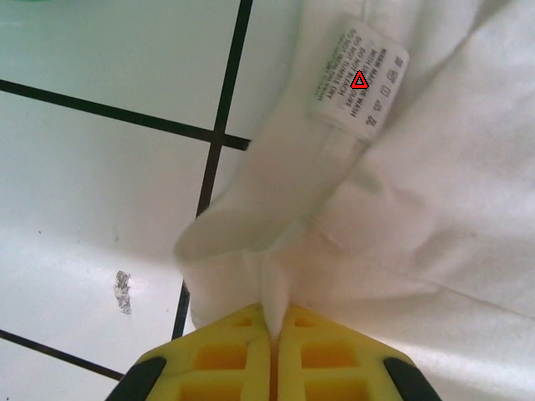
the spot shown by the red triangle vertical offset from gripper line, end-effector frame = up 6.2 centimetres
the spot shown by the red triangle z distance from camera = 9.7 centimetres
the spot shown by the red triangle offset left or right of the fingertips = right 2.6 centimetres
